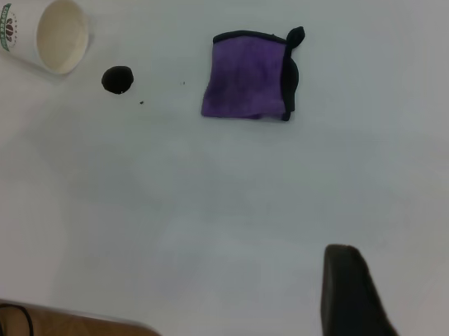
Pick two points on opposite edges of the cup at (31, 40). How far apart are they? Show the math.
Physical size ≈ 6.9 cm
Edges: (28, 1), (33, 63)
Size in the image = √((33 - 28)² + (63 - 1)²) = 62 px
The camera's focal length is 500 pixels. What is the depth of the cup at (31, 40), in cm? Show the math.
Distance = focal length · physical size / size in the image = 500 · 6.9 / 62 = 55.6 cm
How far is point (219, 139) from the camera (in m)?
0.559
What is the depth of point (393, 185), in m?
0.520
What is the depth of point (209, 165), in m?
0.543
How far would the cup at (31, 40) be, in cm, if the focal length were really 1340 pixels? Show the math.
Distance = focal length · physical size / size in the image = 1340 · 6.9 / 62 = 149.1 cm
